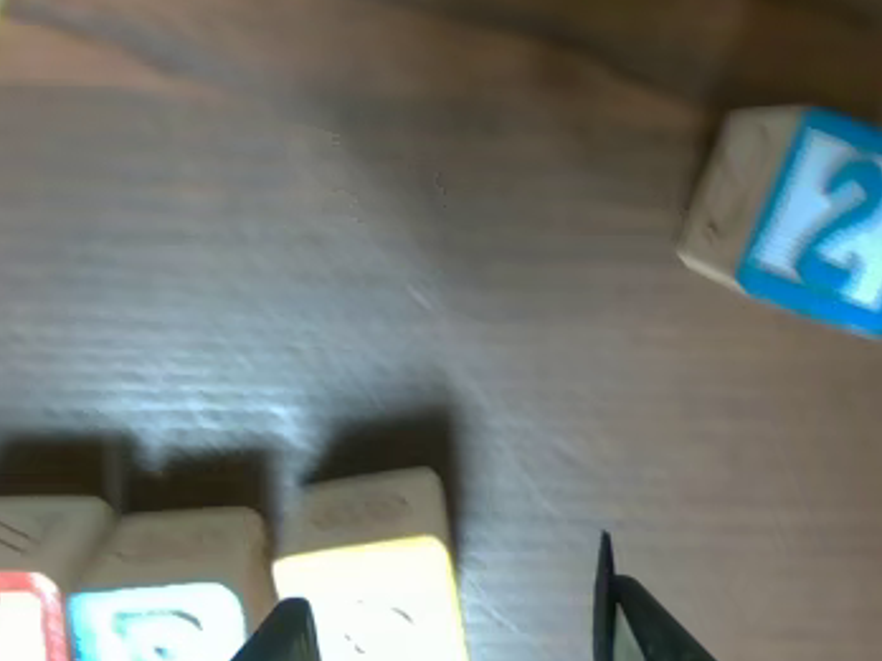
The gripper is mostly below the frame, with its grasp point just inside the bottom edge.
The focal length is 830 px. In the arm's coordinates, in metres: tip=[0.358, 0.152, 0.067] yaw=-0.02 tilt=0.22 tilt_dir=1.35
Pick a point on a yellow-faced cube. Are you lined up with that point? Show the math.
Yellow-faced cube: pixel (363, 558)
Spot straight below the gripper: (423, 450)
Error right in the picture ≈ -0.011 m
Error up in the picture ≈ -0.010 m
Picture right, in the arm's axes = (cos(yaw), sin(yaw)) = (cos(-0.02), sin(-0.02)) = (1.000, -0.020)
Picture up, in the arm's axes = (-sin(yaw), cos(yaw)) = (0.020, 1.000)
Move = error right * picture right + error up * picture up = -0.011 * (1.000, -0.020) + (-0.010) * (0.020, 1.000) = (-0.011, -0.010) m
Goal = tip + move = (0.358, 0.152) + (-0.011, -0.010) = (0.347, 0.142) m
Length of the move = sqrt((-0.011)^2 + (-0.010)^2) = 0.015 m
Lined up (within 0.02 m)? 0.015 < 0.02, so yes
